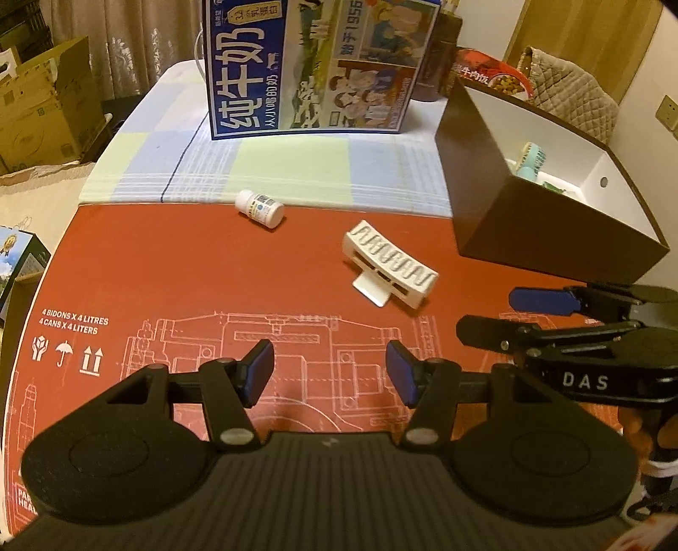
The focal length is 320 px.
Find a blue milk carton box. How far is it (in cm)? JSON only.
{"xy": [314, 68], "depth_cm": 32.8}
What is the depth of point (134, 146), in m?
0.362
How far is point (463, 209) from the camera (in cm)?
33.2
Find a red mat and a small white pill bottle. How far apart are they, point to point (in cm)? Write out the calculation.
Red mat: pixel (170, 271), depth: about 27.2 cm
Small white pill bottle: pixel (261, 209), depth: about 30.1 cm
Gap across the image: about 10.4 cm
Depth gap = 30.1 - 27.2 = 2.9 cm
Total distance = sqrt(gap across the image^2 + depth gap^2) = sqrt(10.4^2 + 2.9^2) = 10.8 cm
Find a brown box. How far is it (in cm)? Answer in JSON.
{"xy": [547, 221], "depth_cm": 26.4}
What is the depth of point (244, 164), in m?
0.364
